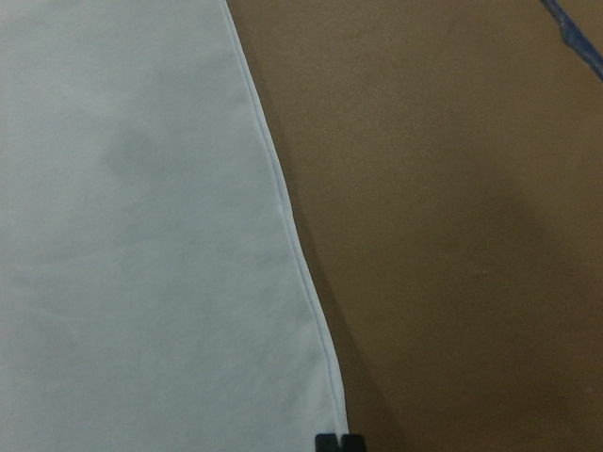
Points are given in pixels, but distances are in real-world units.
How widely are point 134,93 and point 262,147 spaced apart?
3.43 inches

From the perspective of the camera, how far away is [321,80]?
0.736ft

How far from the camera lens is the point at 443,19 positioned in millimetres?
223

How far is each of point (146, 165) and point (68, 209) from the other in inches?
1.82

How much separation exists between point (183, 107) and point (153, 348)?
0.125m

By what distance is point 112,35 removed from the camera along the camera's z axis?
0.867 ft

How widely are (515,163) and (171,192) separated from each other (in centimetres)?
16.1

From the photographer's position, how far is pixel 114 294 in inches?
7.99

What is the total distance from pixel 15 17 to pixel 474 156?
303mm

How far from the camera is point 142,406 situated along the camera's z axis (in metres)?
0.182

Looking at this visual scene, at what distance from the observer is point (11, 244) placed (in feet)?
0.735

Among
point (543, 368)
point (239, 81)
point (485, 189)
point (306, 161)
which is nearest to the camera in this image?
point (543, 368)

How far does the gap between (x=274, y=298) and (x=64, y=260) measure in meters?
0.109

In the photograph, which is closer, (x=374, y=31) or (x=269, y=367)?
(x=269, y=367)

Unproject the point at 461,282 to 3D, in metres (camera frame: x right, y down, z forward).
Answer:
(0.064, 0.024, 0.177)

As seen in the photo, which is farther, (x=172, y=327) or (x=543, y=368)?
(x=172, y=327)

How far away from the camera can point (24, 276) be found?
0.708 ft

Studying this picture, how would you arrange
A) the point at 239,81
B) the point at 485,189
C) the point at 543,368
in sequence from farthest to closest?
the point at 239,81 > the point at 485,189 > the point at 543,368

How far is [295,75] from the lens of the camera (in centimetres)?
22.9

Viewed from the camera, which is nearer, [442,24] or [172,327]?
[172,327]

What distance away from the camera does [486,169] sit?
19.1cm

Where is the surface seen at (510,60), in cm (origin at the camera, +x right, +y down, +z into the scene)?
(9.9, -7.8, 20.8)

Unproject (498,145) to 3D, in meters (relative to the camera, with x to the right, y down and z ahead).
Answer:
(0.087, -0.035, 0.194)
